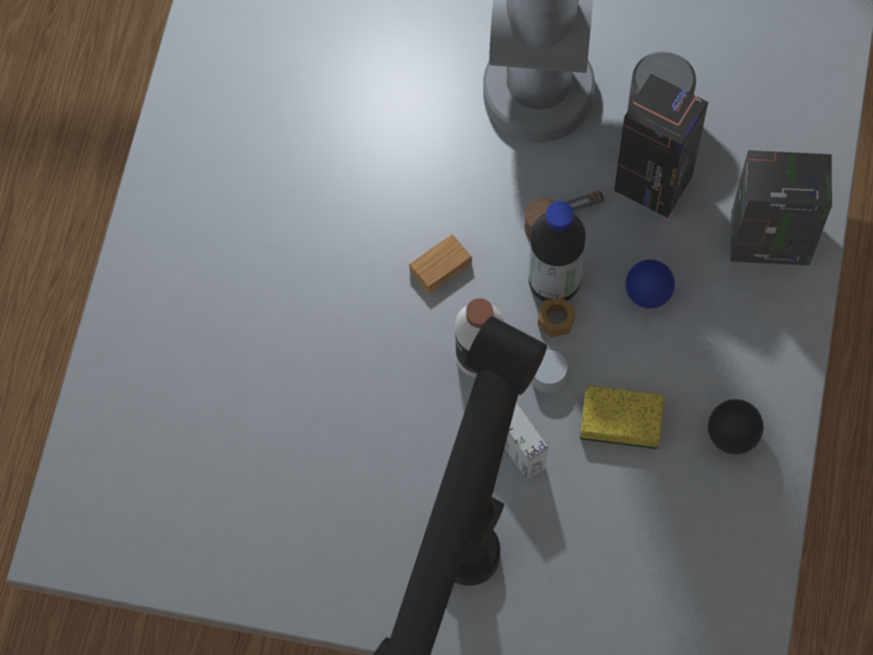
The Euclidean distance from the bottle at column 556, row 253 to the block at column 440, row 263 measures 0.18 meters.
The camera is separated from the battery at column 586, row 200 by 2.32 meters.
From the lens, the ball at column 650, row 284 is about 2.24 meters away.
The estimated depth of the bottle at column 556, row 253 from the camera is 2.17 meters.
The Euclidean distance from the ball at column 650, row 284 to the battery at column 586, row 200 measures 0.15 meters.
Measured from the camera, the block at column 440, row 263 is 2.29 meters away.
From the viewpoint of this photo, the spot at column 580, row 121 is 2.36 meters away.
